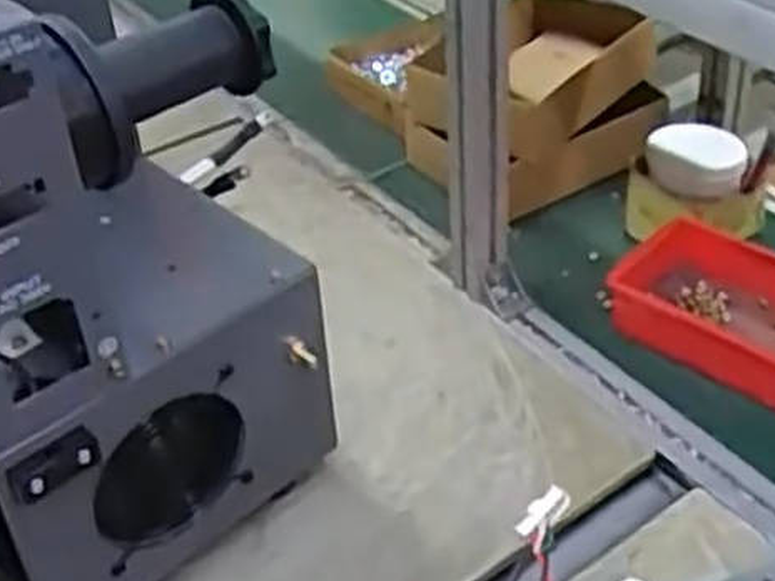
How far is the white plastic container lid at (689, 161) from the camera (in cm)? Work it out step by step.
Endpoints: (644, 160), (749, 160)
Real size ≈ 10.7 cm
Size in pixels = 749 - 644 = 105 px
Focal length ≈ 1090 px
Distance from the camera = focal length · real size / size in pixels = 1090 · 10.7 / 105 = 111.1 cm
